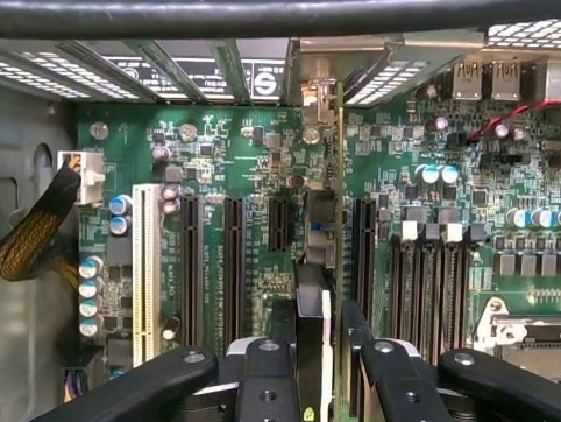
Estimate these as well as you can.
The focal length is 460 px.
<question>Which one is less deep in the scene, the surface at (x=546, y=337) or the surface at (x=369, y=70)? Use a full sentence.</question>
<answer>Comparing the surface at (x=546, y=337) with the surface at (x=369, y=70), the nearer to the camera is the surface at (x=369, y=70).</answer>
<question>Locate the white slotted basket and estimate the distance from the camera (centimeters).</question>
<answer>I can't spot any white slotted basket.</answer>
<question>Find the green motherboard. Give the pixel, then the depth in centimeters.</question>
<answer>(x=225, y=155), 21.8cm</answer>
